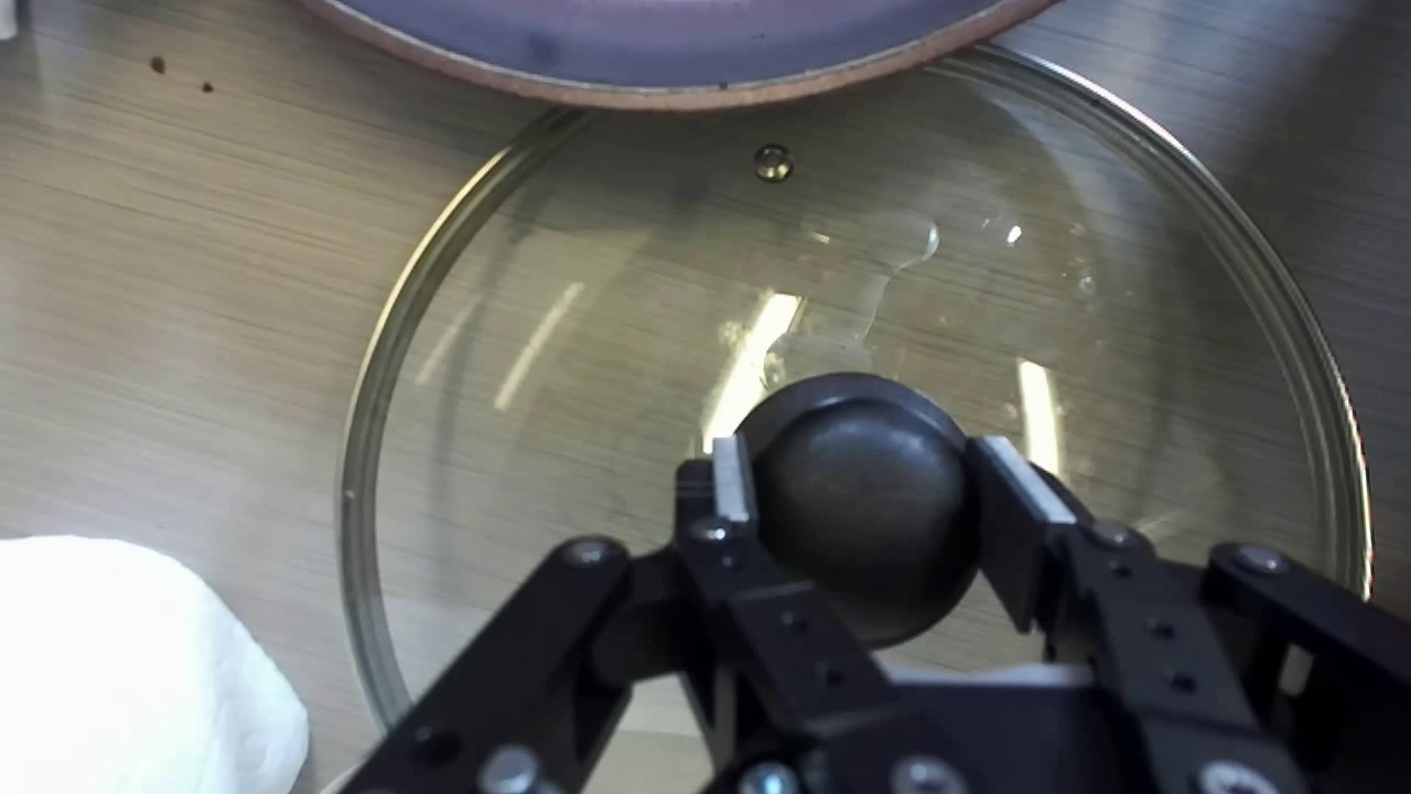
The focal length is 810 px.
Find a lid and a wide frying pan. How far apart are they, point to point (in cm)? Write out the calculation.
Lid: at (948, 229), depth ≈ 22.1 cm
Wide frying pan: at (604, 53), depth ≈ 19.4 cm
Offset across the image ≈ 9.8 cm
Depth offset = 22.1 − 19.4 = 2.7 cm
Straight-line distance = √(offset across the image² + depth offset²) = √(9.8² + 2.7²) = 10.2 cm
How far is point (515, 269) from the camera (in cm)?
23.8
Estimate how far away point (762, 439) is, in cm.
16.2
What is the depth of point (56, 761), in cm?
20.6
